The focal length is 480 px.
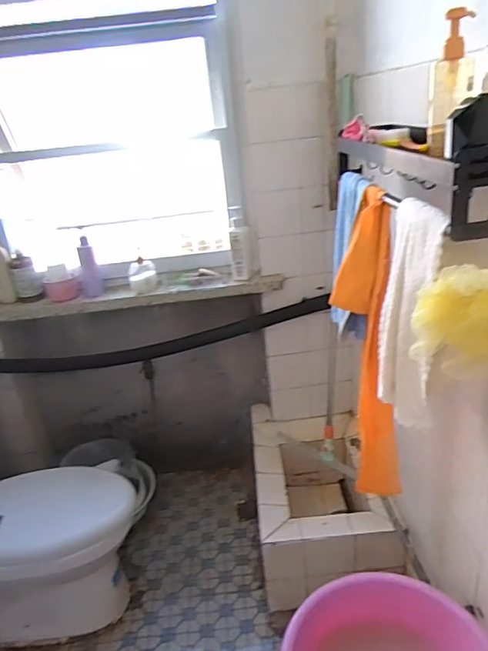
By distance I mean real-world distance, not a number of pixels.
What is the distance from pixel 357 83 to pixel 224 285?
2.544 feet

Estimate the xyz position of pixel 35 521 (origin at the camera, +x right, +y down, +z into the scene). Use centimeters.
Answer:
(-70.5, 66.3, 163.9)

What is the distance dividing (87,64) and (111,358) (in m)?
1.38

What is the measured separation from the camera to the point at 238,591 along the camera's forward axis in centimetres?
175.7

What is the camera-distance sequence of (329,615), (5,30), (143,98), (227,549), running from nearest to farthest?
(329,615) → (5,30) → (227,549) → (143,98)

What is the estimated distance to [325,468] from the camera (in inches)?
80.82

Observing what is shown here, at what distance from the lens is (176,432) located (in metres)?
2.34

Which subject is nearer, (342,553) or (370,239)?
(370,239)

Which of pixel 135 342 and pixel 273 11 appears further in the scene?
pixel 135 342

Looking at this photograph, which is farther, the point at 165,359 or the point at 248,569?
the point at 165,359

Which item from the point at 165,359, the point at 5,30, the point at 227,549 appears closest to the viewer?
the point at 5,30

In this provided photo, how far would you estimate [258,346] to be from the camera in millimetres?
2026

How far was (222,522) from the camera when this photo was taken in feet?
6.75

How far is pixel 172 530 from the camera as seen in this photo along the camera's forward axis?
2.09 meters

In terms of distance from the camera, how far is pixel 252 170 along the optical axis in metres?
1.67

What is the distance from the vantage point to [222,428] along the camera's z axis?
2241 millimetres

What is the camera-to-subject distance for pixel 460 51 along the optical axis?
0.72 meters

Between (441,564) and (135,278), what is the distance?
1331mm

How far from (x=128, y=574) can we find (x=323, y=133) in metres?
1.77

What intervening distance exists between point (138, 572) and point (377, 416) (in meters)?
1.30

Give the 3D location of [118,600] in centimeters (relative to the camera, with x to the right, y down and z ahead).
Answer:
(-45.0, 99.0, 174.2)

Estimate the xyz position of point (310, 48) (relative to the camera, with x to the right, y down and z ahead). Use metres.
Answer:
(0.197, -0.820, 1.436)

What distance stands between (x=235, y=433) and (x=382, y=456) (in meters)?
1.14
